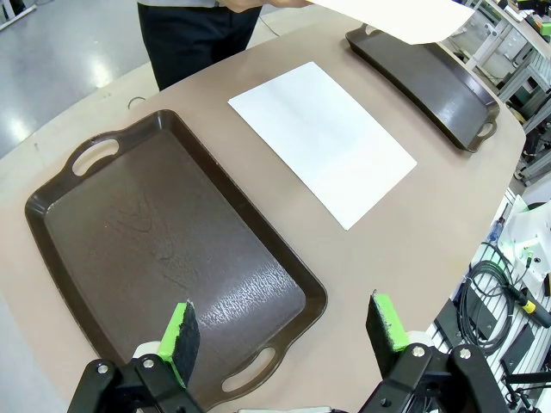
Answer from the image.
Camera-to-pixel column 200, row 280 range? 39.6 cm
Does pixel column 75, row 88 or pixel column 262, row 152 sit farther from the camera? Pixel column 75, row 88
How far into the scene is pixel column 300, row 171, counting from the camera? 49.0 cm
Let me know the depth of pixel column 209, row 26. 62.6 cm
What depth would a depth sensor at the camera report for pixel column 182, row 71? 71.7 cm
